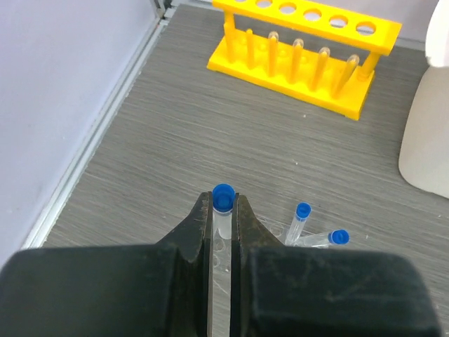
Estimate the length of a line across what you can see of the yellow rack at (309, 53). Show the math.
Actual size ≈ 21.1 cm
Edge pixels: (223, 18), (374, 70)
Size in pixels = √((374 − 223)² + (70 − 18)²) = 160 px
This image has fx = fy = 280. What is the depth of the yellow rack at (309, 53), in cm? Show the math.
Distance from the camera = focal length × actual size ÷ size in pixels = 280 × 21.1 ÷ 160 = 36.9 cm
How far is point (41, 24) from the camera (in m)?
0.33
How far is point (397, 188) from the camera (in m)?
0.34
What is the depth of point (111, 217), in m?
0.37
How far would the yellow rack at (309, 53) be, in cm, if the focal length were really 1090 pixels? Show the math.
Distance from the camera = focal length × actual size ÷ size in pixels = 1090 × 21.1 ÷ 160 = 143.7 cm
